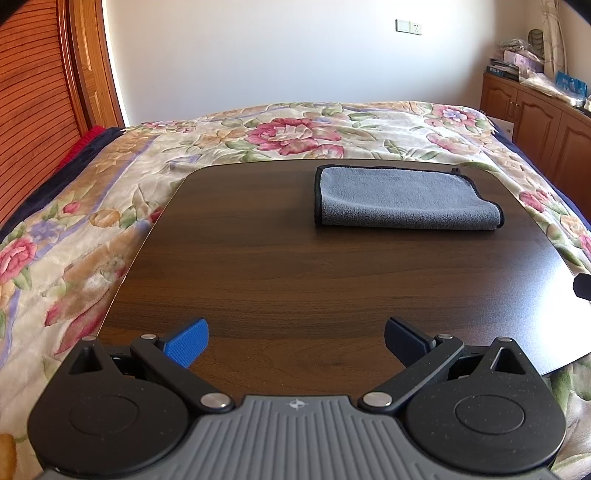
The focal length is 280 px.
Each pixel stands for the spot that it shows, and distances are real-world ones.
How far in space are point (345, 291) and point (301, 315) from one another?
0.05m

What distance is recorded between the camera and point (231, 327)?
0.26 metres

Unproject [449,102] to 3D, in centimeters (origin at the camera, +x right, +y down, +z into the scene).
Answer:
(100.7, -102.1, 142.1)

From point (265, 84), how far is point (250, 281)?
5.090ft

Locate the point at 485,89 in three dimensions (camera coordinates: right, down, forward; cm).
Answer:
(126.0, -111.9, 126.9)

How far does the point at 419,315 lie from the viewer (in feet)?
0.84

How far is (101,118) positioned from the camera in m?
1.23

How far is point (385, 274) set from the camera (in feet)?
0.98

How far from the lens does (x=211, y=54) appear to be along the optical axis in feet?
4.16

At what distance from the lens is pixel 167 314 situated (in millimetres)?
270

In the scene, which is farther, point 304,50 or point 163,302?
point 304,50

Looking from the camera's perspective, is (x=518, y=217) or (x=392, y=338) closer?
(x=392, y=338)

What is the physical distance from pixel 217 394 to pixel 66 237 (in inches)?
20.95

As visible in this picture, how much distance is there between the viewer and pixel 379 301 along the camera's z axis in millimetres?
272

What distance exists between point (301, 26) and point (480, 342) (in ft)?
5.60

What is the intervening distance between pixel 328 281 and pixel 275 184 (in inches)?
9.12

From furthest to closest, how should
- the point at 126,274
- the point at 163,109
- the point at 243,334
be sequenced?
1. the point at 163,109
2. the point at 126,274
3. the point at 243,334

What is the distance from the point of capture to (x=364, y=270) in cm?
30.5

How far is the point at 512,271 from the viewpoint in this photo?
11.31 inches

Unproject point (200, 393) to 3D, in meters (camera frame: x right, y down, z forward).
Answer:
(-0.026, 0.037, 0.064)

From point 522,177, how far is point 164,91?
1905mm

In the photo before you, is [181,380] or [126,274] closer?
[181,380]

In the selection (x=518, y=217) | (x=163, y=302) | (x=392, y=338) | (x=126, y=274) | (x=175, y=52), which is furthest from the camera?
(x=175, y=52)
